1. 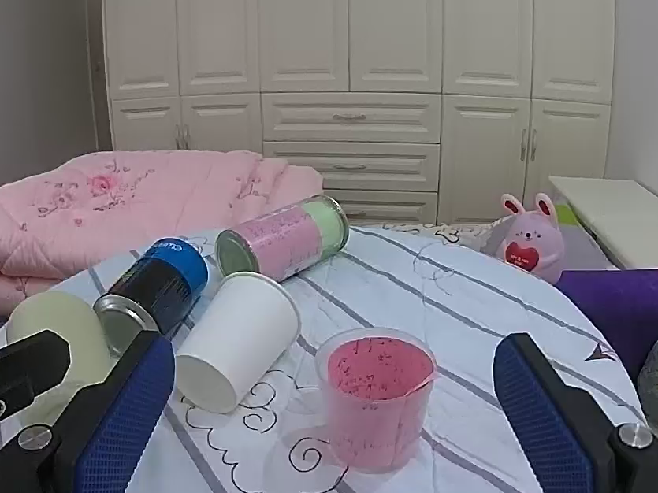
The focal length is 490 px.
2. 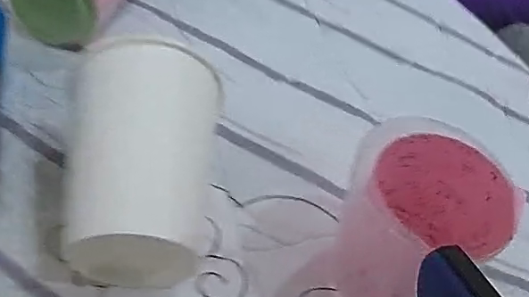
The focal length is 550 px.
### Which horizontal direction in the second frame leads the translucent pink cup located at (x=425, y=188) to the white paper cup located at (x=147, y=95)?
Left

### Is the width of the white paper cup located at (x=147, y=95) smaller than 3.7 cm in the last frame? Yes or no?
No

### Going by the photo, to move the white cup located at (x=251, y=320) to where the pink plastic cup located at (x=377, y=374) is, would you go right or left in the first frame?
Right

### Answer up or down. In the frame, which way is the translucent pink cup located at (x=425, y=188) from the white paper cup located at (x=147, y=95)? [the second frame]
Down

